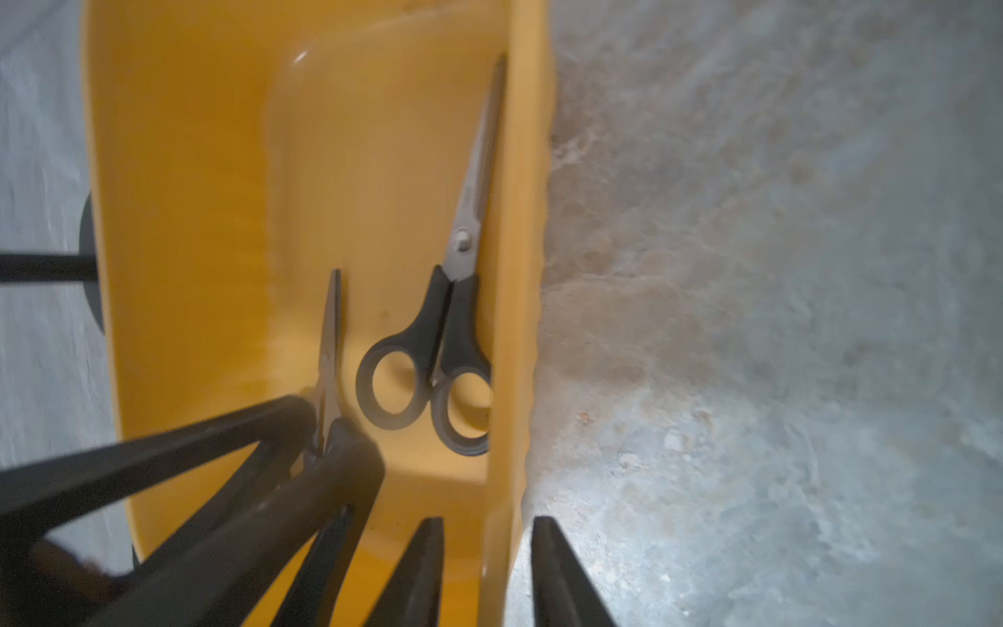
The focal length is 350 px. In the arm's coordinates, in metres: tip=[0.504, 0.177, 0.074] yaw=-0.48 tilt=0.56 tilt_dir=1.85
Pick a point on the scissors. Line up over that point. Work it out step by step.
Scissors: at (440, 336)
Where the gripper would land: (540, 456)
Error right in the picture ~ -0.044 m
Error up in the picture ~ 0.045 m
Picture right, in the arm's axes = (cos(yaw), sin(yaw)) = (cos(-0.48), sin(-0.48)) = (0.887, -0.462)
Picture up, in the arm's axes = (-sin(yaw), cos(yaw)) = (0.462, 0.887)
Move = error right * picture right + error up * picture up = -0.044 * (0.887, -0.462) + 0.045 * (0.462, 0.887) = (-0.018, 0.060) m
Goal = tip + move = (0.504, 0.177) + (-0.018, 0.060) = (0.486, 0.237) m
Distance to move = sqrt((-0.018)**2 + 0.060**2) = 0.063 m
Lined up before the move (within 0.02 m)? 0.063 >= 0.02, so no
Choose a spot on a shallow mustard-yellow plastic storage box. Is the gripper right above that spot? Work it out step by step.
Shallow mustard-yellow plastic storage box: at (283, 123)
Where the gripper would land: (540, 456)
Error right in the picture ~ -0.135 m
Error up in the picture ~ 0.144 m
Picture right, in the arm's axes = (cos(yaw), sin(yaw)) = (cos(-0.48), sin(-0.48)) = (0.887, -0.462)
Picture up, in the arm's axes = (-sin(yaw), cos(yaw)) = (0.462, 0.887)
Move = error right * picture right + error up * picture up = -0.135 * (0.887, -0.462) + 0.144 * (0.462, 0.887) = (-0.053, 0.190) m
Goal = tip + move = (0.504, 0.177) + (-0.053, 0.190) = (0.451, 0.367) m
Distance to move = sqrt((-0.053)**2 + 0.190**2) = 0.197 m
Lined up (within 0.02 m)? 0.197 >= 0.02, so no
